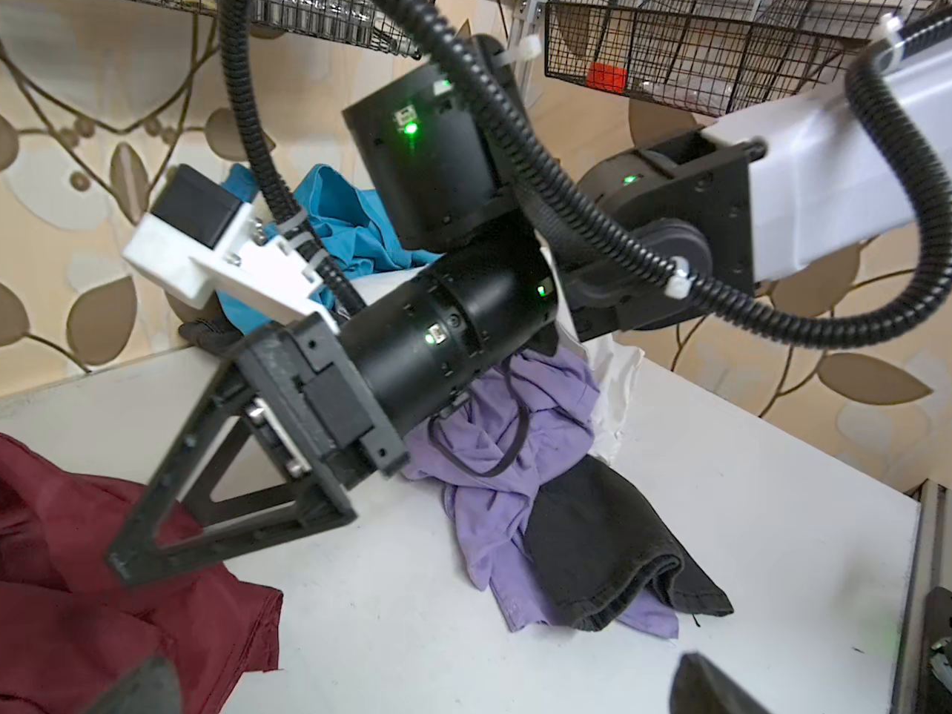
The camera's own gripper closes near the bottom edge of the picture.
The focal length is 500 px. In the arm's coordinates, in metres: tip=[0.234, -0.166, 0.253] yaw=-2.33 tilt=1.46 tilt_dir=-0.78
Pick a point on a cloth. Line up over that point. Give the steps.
Cloth: at (609, 556)
Spot straight below the gripper: below the image
Error right in the image ≈ 0.178 m
Error up in the image ≈ 0.216 m
Image right, in the arm's axes = (cos(yaw), sin(yaw)) = (cos(-2.33), sin(-2.33)) = (-0.688, -0.725)
Image up, in the arm's axes = (-sin(yaw), cos(yaw)) = (0.725, -0.688)
Move = error right × image right + error up × image up = 0.178 × (-0.688, -0.725) + 0.216 × (0.725, -0.688) = (0.034, -0.278) m
New position = tip + move = (0.234, -0.166) + (0.034, -0.278) = (0.268, -0.444) m
Distance to move = √(0.034² + (-0.278)²) = 0.280 m
Already lined up (within 0.02 m)? 0.280 ≥ 0.02, so no
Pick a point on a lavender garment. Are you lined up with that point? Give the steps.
Lavender garment: at (485, 503)
Spot straight below the gripper: below the image
Error right in the image ≈ 0.083 m
Error up in the image ≈ 0.261 m
Image right, in the arm's axes = (cos(yaw), sin(yaw)) = (cos(-2.33), sin(-2.33)) = (-0.688, -0.725)
Image up, in the arm's axes = (-sin(yaw), cos(yaw)) = (0.725, -0.688)
Move = error right × image right + error up × image up = 0.083 × (-0.688, -0.725) + 0.261 × (0.725, -0.688) = (0.132, -0.240) m
New position = tip + move = (0.234, -0.166) + (0.132, -0.240) = (0.366, -0.406) m
Distance to move = √(0.132² + (-0.240)²) = 0.274 m
Lined up (within 0.02 m)? 0.274 ≥ 0.02, so no
